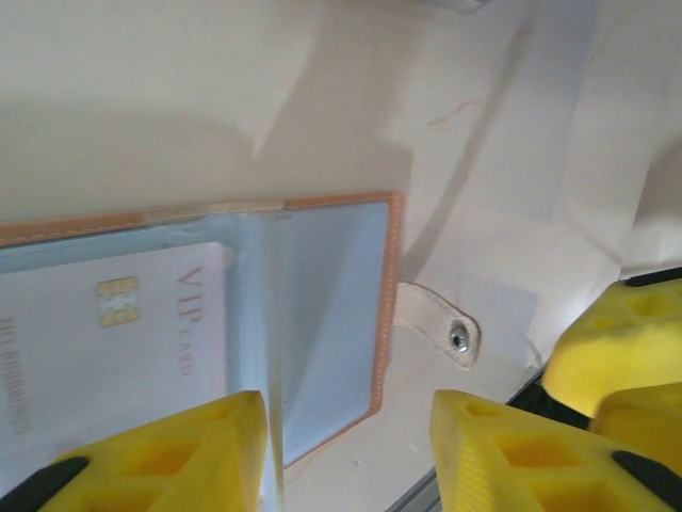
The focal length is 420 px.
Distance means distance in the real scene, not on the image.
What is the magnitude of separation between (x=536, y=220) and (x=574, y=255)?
121 millimetres

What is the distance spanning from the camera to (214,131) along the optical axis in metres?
0.112

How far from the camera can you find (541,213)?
29.9 centimetres

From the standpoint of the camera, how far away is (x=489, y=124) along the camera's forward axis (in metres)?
0.214

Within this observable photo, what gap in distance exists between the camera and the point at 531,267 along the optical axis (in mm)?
311

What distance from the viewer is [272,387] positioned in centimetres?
13.9

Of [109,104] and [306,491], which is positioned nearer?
[109,104]

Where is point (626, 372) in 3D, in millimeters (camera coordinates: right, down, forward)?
(68, 28, 100)

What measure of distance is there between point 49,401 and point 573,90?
32.7cm

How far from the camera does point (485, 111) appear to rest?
20.8cm

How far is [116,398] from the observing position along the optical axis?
102 mm

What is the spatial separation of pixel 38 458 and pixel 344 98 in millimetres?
130

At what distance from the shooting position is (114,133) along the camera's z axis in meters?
0.096

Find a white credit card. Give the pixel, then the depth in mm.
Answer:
[117, 320], 97 mm

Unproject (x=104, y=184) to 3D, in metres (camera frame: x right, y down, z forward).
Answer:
(-0.055, -0.017, 0.097)

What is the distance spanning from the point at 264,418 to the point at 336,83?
4.09 inches

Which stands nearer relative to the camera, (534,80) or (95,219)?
(95,219)

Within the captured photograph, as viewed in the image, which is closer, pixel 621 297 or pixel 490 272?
pixel 621 297
